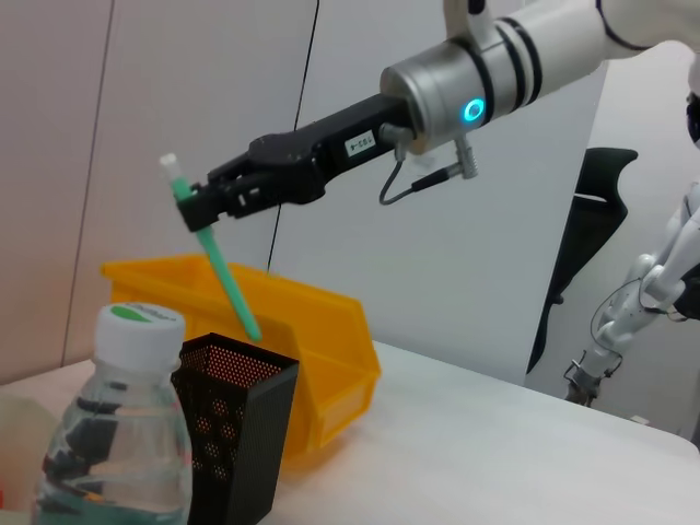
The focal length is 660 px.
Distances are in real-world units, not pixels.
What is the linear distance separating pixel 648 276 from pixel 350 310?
150.6 cm

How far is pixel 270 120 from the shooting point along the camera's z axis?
886 millimetres

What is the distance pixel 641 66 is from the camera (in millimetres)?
2348

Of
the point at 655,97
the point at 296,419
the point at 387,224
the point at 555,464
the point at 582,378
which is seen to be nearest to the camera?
the point at 296,419

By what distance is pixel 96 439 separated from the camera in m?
0.239

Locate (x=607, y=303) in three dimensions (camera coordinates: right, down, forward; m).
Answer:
(0.811, 0.117, 2.059)

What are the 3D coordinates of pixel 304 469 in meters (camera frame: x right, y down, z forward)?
(-0.031, 0.164, 0.534)

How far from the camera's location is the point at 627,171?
94.57 inches

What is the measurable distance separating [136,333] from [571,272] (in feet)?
7.075

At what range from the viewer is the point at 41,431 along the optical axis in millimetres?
411

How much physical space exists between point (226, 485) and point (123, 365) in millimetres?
181

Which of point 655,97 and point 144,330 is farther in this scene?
point 655,97

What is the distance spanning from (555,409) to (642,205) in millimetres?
1835

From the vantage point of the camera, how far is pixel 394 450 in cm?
60.2

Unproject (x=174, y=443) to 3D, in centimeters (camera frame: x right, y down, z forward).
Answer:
(-6.4, 6.8, 25.6)

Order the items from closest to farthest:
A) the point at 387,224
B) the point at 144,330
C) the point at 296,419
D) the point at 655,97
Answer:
the point at 144,330 → the point at 296,419 → the point at 387,224 → the point at 655,97

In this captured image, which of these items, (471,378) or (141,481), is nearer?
(141,481)

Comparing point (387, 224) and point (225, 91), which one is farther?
point (387, 224)

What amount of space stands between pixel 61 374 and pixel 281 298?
21.1 cm

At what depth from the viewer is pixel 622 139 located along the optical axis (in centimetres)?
239.4

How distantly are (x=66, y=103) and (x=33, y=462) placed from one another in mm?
304

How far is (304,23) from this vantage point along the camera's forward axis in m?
0.902

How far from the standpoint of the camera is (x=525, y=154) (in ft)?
2.882
